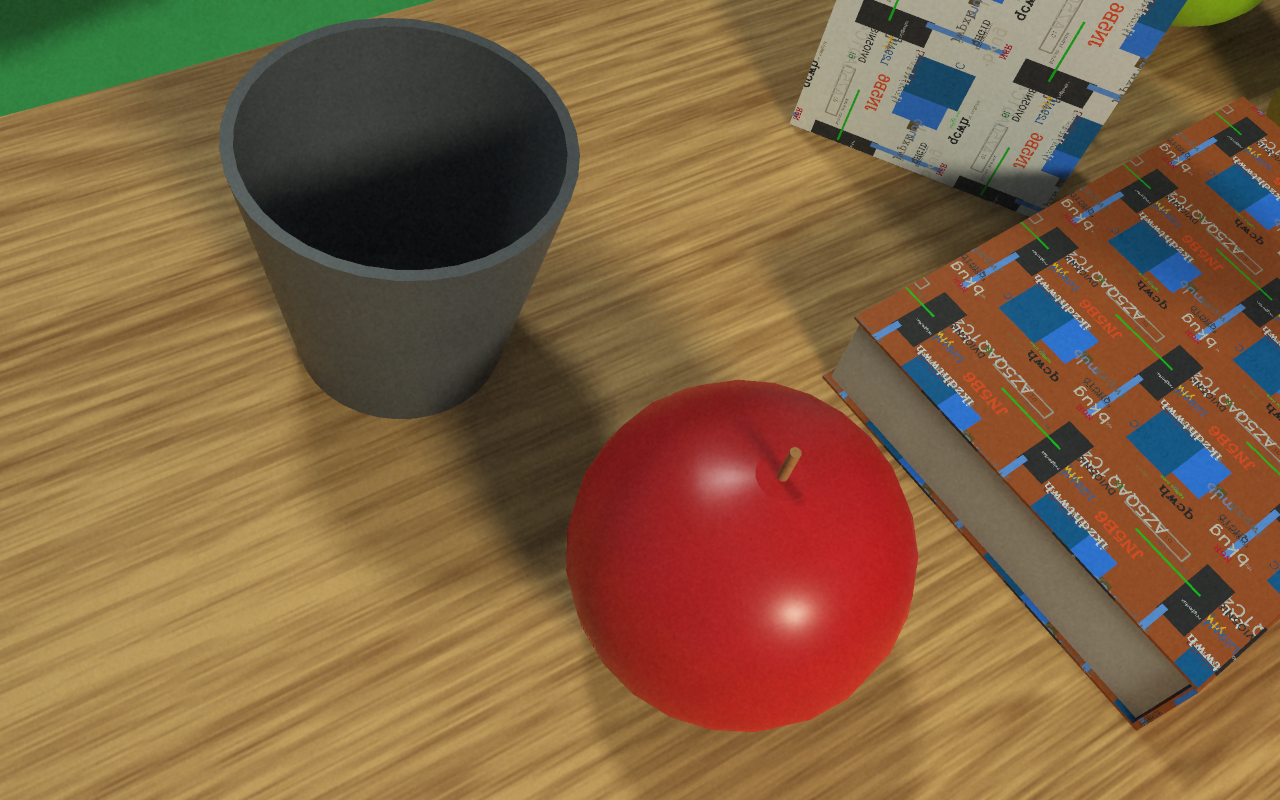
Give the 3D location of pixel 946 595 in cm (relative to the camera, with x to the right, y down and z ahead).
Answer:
(8.4, 5.4, 33.9)

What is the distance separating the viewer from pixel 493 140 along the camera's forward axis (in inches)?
12.89

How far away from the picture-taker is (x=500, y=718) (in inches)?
11.82

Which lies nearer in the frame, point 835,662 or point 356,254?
point 835,662

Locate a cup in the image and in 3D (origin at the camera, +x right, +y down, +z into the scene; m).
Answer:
[399,193], at (-0.067, -0.058, 0.348)

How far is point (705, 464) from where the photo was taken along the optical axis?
0.262m

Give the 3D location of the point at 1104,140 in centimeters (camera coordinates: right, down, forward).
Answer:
(16.9, -9.4, 45.1)

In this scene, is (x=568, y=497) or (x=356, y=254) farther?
(x=356, y=254)

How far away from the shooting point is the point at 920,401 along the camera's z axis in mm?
342

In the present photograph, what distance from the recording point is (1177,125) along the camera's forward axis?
46.3 centimetres

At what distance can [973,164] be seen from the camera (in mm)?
413

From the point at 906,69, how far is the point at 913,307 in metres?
0.089

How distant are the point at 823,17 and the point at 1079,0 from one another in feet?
0.406

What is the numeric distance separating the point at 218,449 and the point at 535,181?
0.109 metres

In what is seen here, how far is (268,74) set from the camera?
29.5cm

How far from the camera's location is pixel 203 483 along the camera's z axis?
12.58 inches

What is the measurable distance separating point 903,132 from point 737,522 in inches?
8.10

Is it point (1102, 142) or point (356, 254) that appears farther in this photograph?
point (1102, 142)
